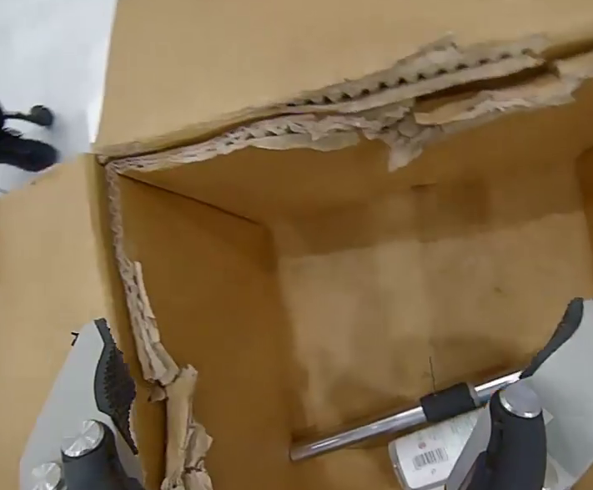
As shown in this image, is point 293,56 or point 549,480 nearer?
point 549,480

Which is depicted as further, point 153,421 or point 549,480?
point 153,421

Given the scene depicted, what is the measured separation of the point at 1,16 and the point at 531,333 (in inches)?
70.25

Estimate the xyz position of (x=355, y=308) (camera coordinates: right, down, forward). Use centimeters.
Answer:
(3.8, 4.6, 28.1)

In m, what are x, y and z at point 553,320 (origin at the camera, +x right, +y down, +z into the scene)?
(0.163, 0.048, 0.239)

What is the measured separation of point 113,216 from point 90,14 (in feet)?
4.68

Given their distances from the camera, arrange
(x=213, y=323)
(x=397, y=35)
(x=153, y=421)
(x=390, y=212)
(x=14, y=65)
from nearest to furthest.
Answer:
1. (x=397, y=35)
2. (x=153, y=421)
3. (x=213, y=323)
4. (x=390, y=212)
5. (x=14, y=65)

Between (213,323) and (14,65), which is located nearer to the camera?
(213,323)

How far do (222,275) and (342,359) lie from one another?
4.36 inches

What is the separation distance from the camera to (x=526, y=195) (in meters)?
0.25

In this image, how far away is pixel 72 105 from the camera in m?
1.26

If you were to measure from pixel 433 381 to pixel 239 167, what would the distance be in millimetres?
190

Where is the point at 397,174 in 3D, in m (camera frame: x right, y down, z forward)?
(0.053, -0.039, 0.221)

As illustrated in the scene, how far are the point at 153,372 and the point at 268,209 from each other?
126 millimetres

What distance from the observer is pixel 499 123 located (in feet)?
0.52

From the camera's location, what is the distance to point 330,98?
0.14 meters

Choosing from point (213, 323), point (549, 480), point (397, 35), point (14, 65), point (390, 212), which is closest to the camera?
point (549, 480)

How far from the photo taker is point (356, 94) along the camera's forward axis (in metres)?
0.14

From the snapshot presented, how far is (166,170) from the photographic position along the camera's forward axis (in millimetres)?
167

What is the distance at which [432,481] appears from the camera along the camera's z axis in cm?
21.9

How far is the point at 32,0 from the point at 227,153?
163.1cm

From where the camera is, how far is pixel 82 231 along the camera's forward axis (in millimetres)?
163

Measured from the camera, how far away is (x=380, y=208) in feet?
0.92
